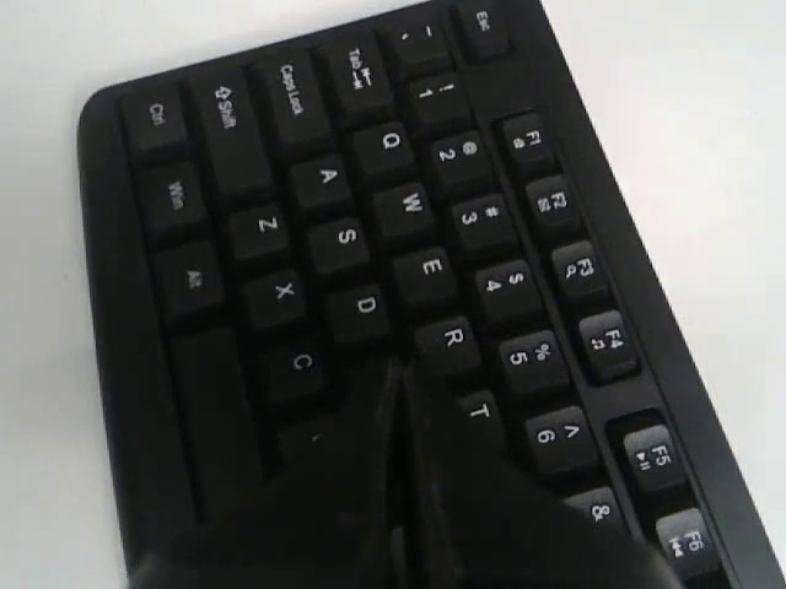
remaining stroke from fingertips to the keyboard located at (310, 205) ... 2 inches.
end effector lateral offset to the keyboard ... Left 1 inch.
